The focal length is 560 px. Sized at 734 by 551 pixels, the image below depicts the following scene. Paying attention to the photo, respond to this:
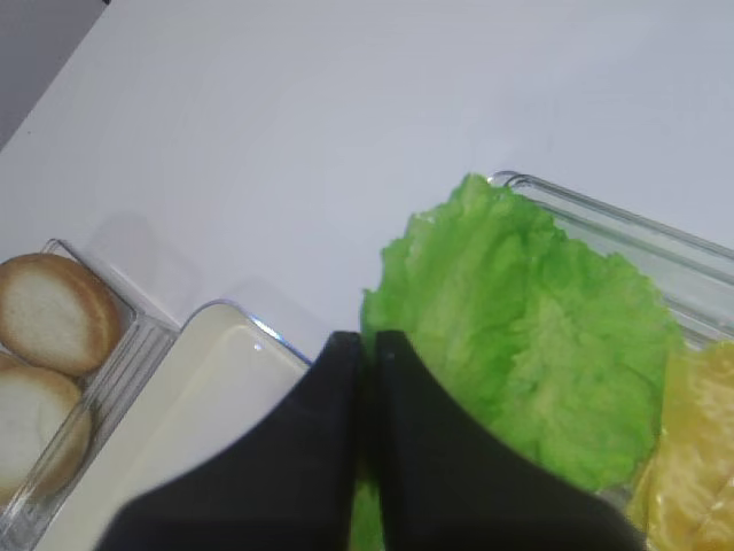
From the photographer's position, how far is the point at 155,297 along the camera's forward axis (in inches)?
16.96

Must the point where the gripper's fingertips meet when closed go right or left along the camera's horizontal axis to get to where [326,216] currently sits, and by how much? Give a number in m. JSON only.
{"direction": "left", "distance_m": 0.030}

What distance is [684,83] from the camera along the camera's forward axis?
0.31m

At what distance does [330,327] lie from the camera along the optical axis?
352 mm

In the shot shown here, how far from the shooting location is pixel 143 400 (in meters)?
0.37

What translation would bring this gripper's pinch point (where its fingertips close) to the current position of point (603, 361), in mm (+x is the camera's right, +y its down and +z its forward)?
(102, 19, 121)

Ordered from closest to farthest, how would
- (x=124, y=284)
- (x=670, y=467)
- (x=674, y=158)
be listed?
(x=670, y=467) < (x=674, y=158) < (x=124, y=284)

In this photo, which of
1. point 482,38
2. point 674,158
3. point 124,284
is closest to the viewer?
point 674,158

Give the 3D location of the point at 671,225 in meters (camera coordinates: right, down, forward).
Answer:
(0.152, -0.016, 0.285)

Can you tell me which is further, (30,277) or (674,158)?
(30,277)

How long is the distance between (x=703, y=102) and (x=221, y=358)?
1.066 ft

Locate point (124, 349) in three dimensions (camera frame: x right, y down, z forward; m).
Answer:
(-0.178, 0.066, 0.409)

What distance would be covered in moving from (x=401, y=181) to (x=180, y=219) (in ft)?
0.63

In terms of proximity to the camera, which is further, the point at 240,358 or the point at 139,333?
the point at 139,333

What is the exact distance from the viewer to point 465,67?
0.38 meters

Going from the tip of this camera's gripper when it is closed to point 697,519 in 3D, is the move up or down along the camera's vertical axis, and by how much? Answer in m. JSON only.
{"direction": "down", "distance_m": 0.072}

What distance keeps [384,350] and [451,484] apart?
4.6cm

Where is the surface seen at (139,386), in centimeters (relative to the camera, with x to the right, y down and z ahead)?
(-16.2, 9.0, 39.7)

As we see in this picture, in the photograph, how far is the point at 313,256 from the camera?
37.8cm

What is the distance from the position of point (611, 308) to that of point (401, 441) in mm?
203

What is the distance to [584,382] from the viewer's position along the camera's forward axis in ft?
0.80

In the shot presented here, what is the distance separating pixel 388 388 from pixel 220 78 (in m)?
0.46

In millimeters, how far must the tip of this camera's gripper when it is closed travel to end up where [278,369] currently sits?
245

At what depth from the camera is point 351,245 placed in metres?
0.37

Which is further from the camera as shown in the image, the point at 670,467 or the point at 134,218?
the point at 134,218

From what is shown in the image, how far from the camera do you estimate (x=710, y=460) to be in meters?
0.21
